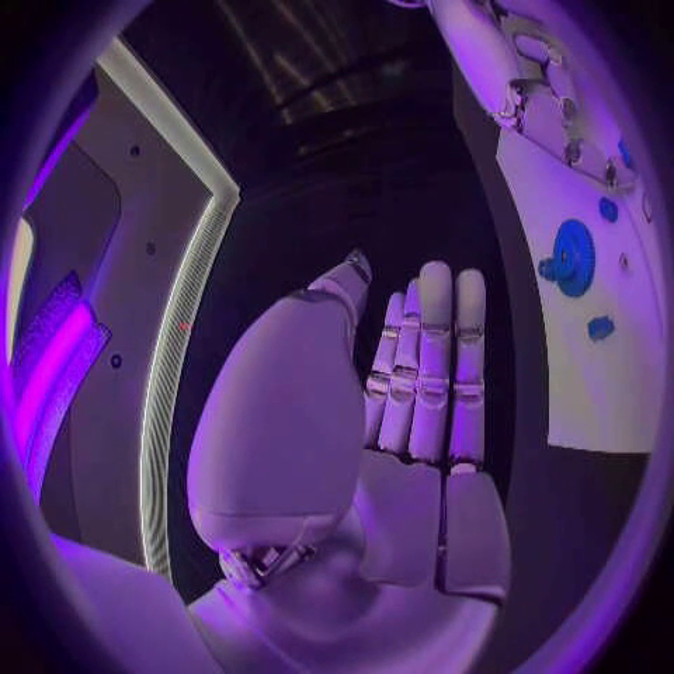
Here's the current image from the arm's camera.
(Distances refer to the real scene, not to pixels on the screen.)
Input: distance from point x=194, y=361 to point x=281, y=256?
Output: about 67.1 centimetres
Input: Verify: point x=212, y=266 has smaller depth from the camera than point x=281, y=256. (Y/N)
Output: N
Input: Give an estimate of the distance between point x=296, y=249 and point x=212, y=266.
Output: about 70.9 centimetres
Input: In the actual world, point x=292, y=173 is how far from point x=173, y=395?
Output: about 137.6 centimetres
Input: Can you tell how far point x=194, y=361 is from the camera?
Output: about 86.0 centimetres
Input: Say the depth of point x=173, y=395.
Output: about 80.7 centimetres
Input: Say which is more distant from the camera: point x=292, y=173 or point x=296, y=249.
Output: point x=292, y=173
